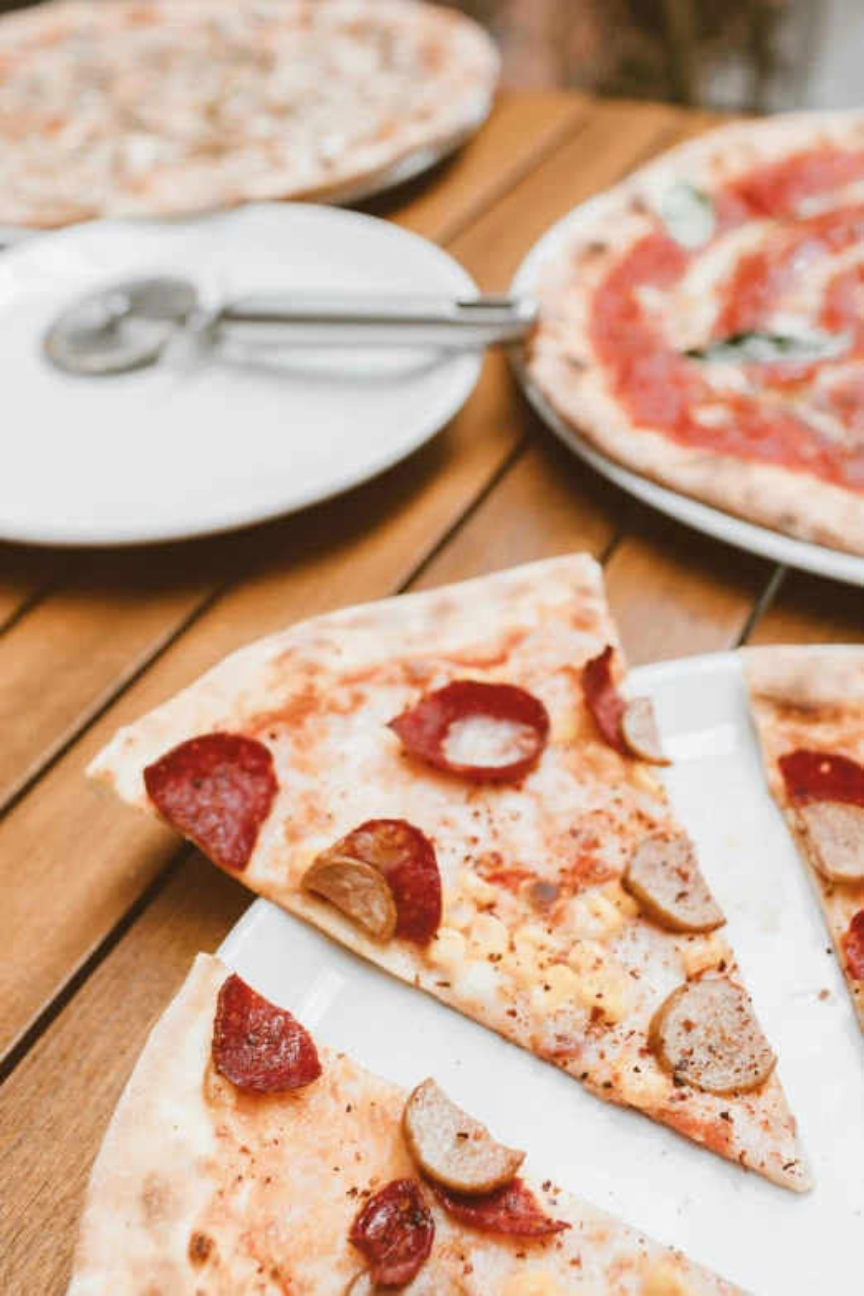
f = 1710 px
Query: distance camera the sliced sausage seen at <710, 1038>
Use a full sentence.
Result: From the viewpoint of this photo, the sliced sausage seen at <710, 1038> is 40.8 cm away.
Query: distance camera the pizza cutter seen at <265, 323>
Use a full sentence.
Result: From the viewpoint of this photo, the pizza cutter seen at <265, 323> is 59.0 cm away.
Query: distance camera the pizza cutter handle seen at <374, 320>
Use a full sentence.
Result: From the viewpoint of this photo, the pizza cutter handle seen at <374, 320> is 57.0 cm away.
